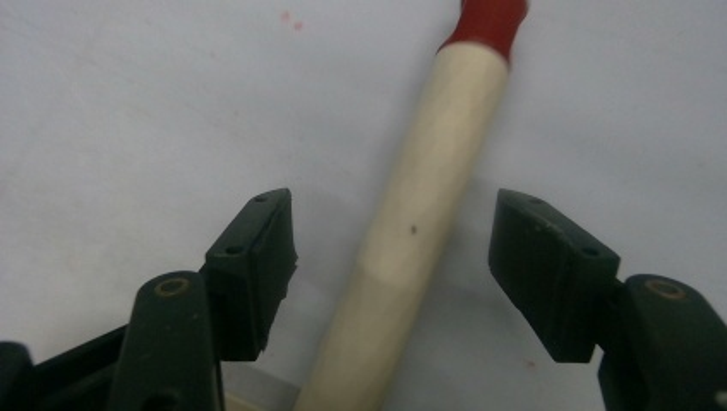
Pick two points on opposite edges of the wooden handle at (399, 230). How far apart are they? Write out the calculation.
Physical span ≈ 2.0 cm
Opposite edges: (374, 220), (441, 247)
Span in the image = √((441 - 374)² + (247 - 220)²) = 72 px
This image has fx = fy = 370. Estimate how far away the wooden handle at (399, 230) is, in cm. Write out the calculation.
Distance from the camera = focal length × physical span / span in the image = 370 × 2.0 / 72 = 10.3 cm
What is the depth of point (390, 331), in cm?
9.9
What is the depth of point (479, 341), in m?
0.112
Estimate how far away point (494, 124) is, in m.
0.128
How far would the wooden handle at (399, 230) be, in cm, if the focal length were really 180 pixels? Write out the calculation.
Distance from the camera = focal length × physical span / span in the image = 180 × 2.0 / 72 = 5.0 cm
